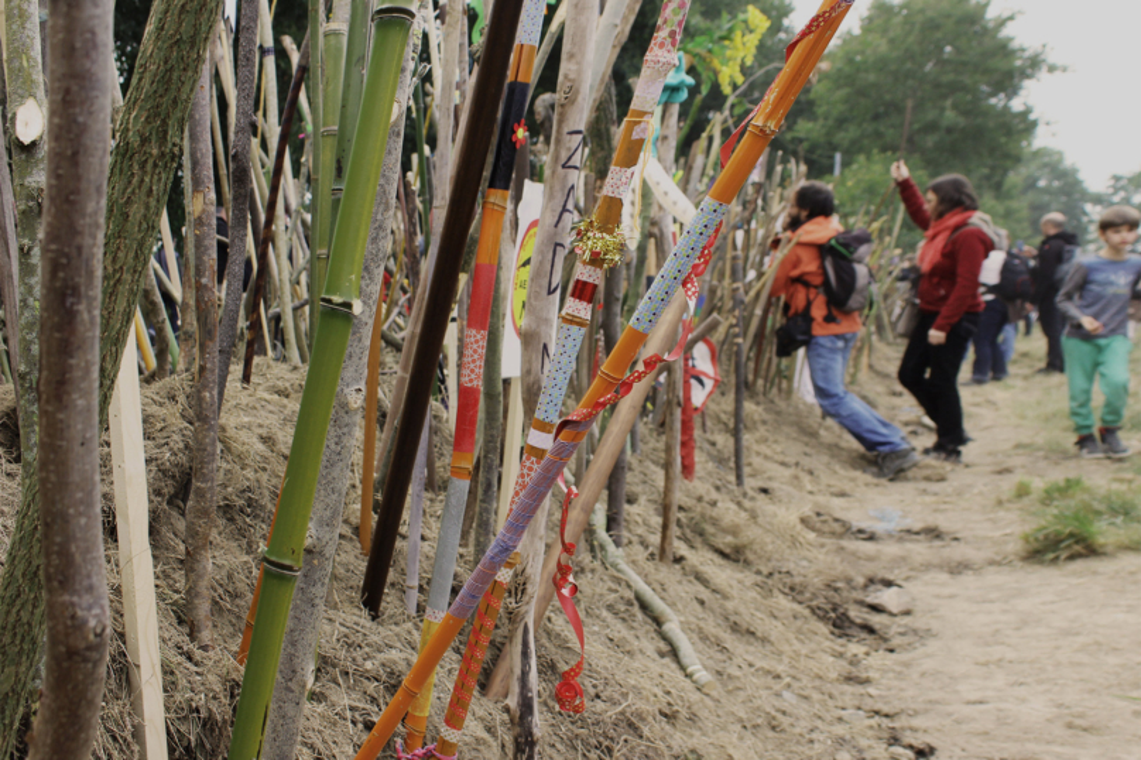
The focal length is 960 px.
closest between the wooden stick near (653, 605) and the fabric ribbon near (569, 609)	The fabric ribbon.
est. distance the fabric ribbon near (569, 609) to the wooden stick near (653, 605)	1.25 m.
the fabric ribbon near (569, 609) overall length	0.41 m.
